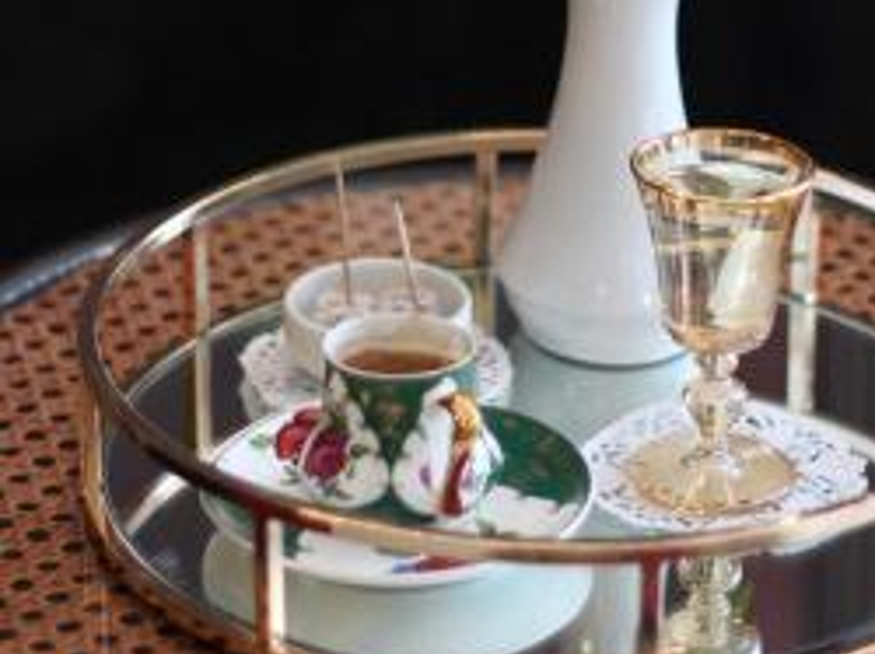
> Estimate the distance between the camera and the espresso cup at pixel x=404, y=417.
1.33m, roughly.
> Please determine how far apart the espresso cup at pixel x=404, y=417 and the round mirrored tray at pixel x=593, y=575 are.
0.08m or so.
> Tell me the distance between the camera and the gold-rimmed wine glass.
Estimated at 1.37m.
> Looking at this photo, what's the depth of the white ceramic vase?
1.47m.
> The round mirrored tray: less than 1m from camera? Yes or no?
No
